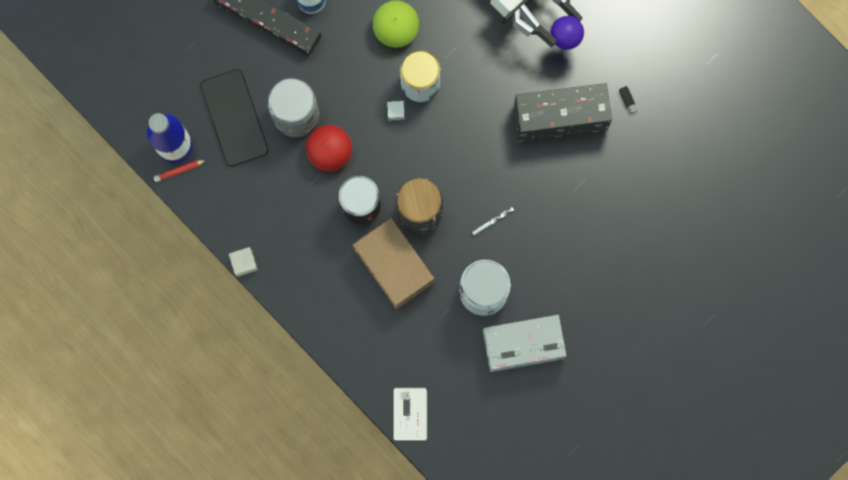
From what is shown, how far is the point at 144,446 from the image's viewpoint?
437.8 centimetres

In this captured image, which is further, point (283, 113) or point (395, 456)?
point (395, 456)

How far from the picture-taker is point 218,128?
3790 millimetres

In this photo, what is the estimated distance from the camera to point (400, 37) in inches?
147.76

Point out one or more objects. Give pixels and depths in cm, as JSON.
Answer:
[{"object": "jar", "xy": [293, 107], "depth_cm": 366.0}, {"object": "box", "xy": [393, 263], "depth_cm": 369.6}]

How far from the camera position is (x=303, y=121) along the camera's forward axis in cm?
367.6

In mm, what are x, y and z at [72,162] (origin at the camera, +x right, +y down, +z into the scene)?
(-697, -154, 4446)

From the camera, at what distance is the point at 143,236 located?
14.526ft

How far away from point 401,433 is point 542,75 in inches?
25.63

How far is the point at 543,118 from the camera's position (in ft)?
12.134

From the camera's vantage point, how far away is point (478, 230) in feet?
12.358

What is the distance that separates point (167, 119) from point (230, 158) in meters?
0.191

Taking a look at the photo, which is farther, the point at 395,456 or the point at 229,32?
the point at 395,456

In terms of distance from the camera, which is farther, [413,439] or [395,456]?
[395,456]

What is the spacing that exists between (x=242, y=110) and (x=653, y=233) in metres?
0.724

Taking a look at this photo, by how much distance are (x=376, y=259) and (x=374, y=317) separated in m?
0.115

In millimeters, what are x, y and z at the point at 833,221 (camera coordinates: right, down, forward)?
(689, -31, 3773)

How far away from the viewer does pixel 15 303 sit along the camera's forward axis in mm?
4413
